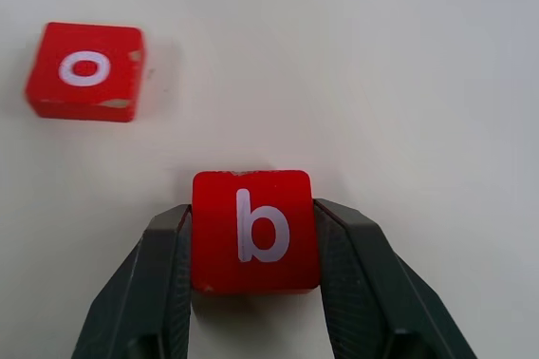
Does the red block at <84, 78> measure less than 0.076 metres from side to side? Reply YES or NO.
YES
How far away from the viewer does the red block at <84, 78> sit? (Unit: m) Roughly is fine.
0.11
